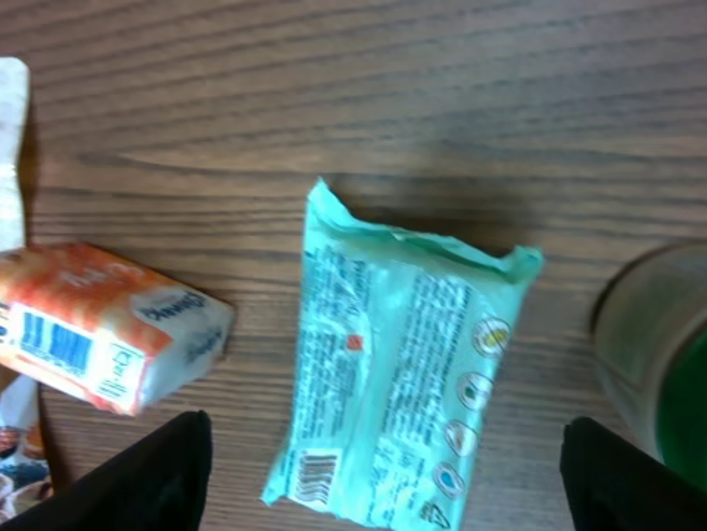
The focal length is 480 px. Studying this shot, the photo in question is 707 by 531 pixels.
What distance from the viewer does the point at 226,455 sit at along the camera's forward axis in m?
0.207

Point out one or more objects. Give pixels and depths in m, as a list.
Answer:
- teal packet (402, 375): 0.157 m

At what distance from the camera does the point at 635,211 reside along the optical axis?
15.5 cm

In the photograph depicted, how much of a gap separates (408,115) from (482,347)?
83mm

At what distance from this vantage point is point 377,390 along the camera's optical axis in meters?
0.161

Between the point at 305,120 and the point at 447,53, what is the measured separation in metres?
0.055

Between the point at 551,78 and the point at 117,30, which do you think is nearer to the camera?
the point at 551,78

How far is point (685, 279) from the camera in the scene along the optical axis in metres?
0.123

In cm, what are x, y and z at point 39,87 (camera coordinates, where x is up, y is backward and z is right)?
(7.0, -19.6, -12.3)

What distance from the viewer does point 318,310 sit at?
0.157m

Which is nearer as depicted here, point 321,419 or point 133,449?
point 133,449

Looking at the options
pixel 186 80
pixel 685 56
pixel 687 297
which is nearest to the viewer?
pixel 687 297

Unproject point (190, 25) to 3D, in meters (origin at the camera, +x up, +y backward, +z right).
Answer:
(0.088, -0.178, -0.059)

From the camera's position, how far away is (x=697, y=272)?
0.125m

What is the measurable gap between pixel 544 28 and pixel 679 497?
0.474 ft

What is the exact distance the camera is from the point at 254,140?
18.0 centimetres

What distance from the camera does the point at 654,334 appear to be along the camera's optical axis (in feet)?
0.380
